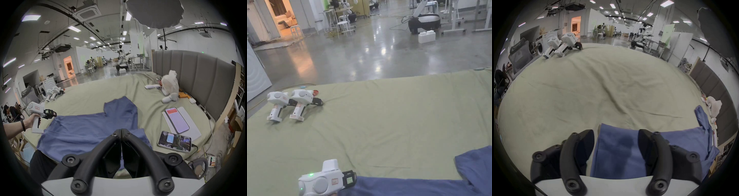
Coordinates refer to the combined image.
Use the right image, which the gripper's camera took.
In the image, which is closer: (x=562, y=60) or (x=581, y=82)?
(x=581, y=82)

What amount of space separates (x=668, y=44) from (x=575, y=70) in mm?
3927

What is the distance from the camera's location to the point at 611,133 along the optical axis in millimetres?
124

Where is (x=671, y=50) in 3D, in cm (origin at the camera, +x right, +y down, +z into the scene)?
(247.9, -219.6, 218.6)

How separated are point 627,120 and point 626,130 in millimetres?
28

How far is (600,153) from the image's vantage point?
9.8cm

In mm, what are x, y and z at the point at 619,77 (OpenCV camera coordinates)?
(9, -72, 250)

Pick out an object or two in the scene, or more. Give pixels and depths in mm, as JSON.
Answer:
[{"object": "blue cloth", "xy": [617, 152], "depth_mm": 104}]

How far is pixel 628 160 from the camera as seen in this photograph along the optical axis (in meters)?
0.098

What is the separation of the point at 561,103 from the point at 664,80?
1.390 ft

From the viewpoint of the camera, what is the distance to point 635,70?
312 mm

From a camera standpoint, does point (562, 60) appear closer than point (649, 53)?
Yes

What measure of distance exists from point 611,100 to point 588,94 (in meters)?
0.065

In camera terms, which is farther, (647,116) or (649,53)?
(649,53)

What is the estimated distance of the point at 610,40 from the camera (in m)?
3.849

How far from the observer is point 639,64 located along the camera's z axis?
37.7 centimetres

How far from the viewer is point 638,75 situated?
0.283 metres

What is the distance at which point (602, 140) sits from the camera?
11.3cm
